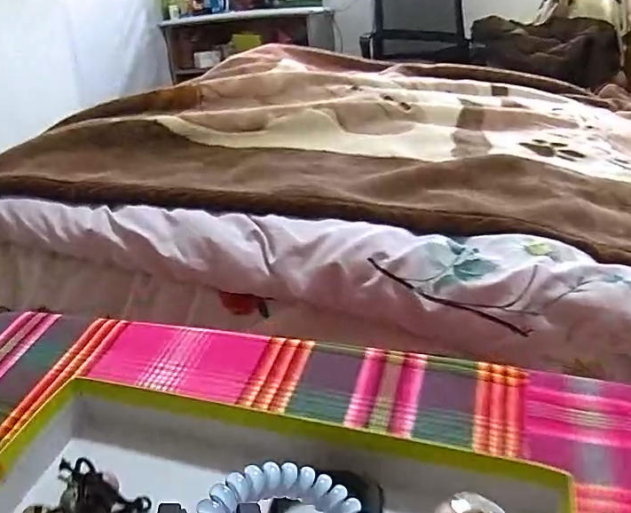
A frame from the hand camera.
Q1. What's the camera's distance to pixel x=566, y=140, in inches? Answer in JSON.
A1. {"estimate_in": 43.0}

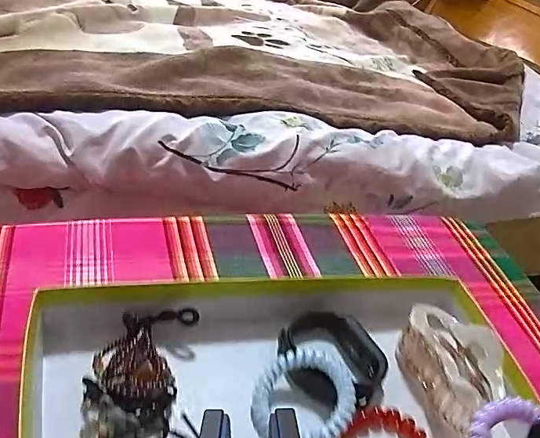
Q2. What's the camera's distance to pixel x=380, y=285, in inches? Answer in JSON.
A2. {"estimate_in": 12.1}

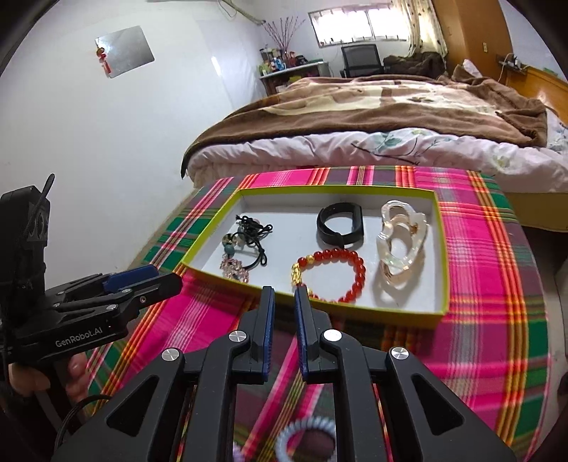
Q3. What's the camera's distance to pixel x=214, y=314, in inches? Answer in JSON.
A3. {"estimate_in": 8.7}

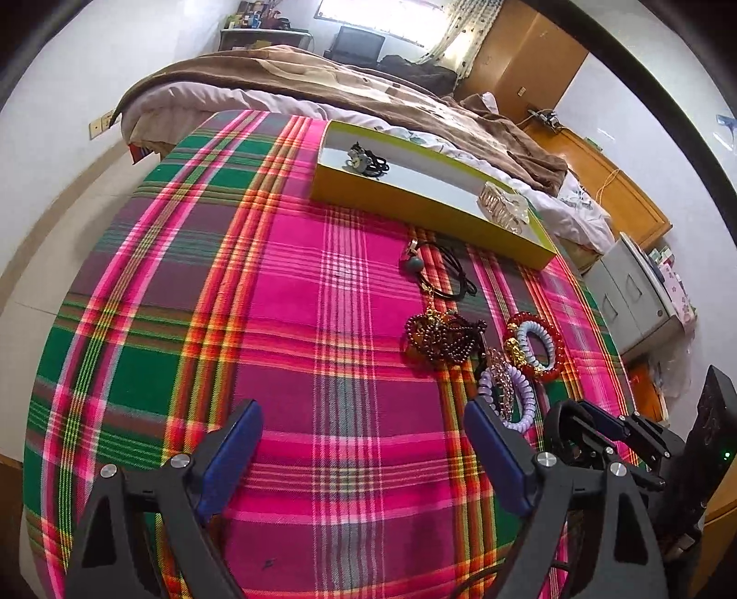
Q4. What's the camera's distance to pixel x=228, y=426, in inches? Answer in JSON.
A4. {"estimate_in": 3.5}

